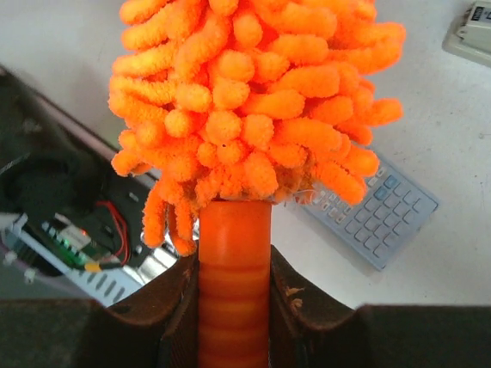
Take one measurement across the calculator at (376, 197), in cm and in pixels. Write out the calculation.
Actual size: about 7.9 cm
Edges: (342, 239), (399, 170)
Size in the image = sqrt((399 - 342)^2 + (239 - 170)^2) = 89 px
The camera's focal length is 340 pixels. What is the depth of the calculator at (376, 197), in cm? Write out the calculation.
Depth = focal length * actual size / size in the image = 340 * 7.9 / 89 = 30.2 cm
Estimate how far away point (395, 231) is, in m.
0.29
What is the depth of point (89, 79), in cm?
34.7
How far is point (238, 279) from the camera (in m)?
0.11
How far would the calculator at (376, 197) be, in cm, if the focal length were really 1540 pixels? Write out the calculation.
Depth = focal length * actual size / size in the image = 1540 * 7.9 / 89 = 136.7 cm
